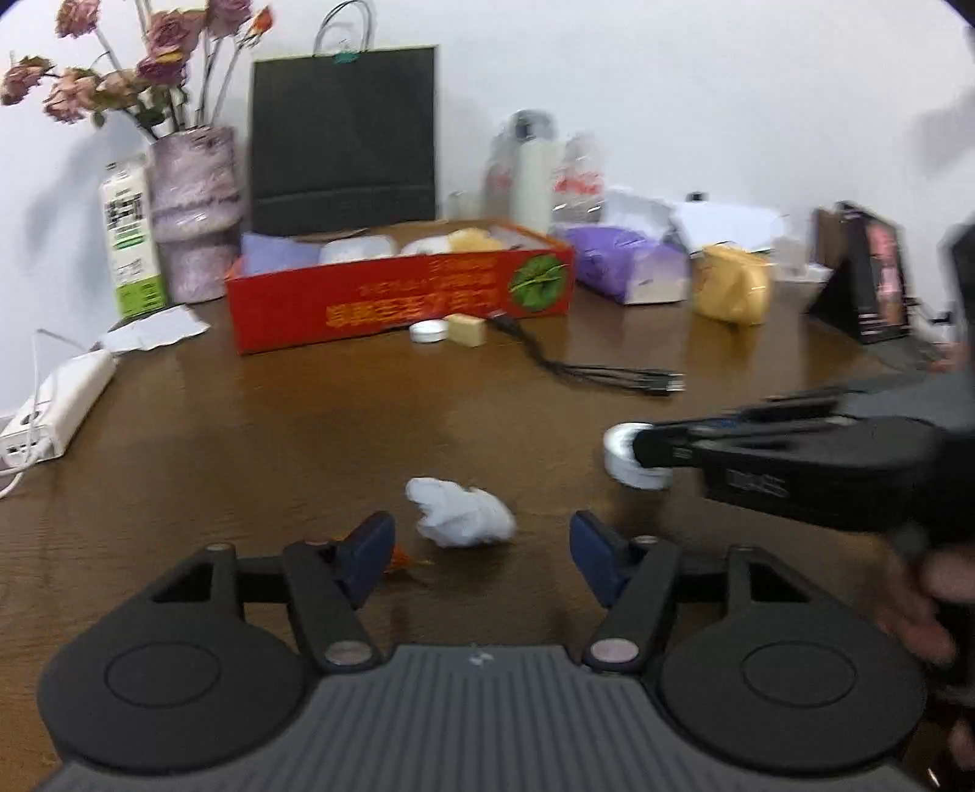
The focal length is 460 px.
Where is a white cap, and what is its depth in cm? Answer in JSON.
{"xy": [431, 331], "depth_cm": 38.0}
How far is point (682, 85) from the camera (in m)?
0.665
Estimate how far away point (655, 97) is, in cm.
66.9
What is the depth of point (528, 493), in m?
0.221
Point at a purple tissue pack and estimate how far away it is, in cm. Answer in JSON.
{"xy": [631, 268], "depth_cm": 46.6}
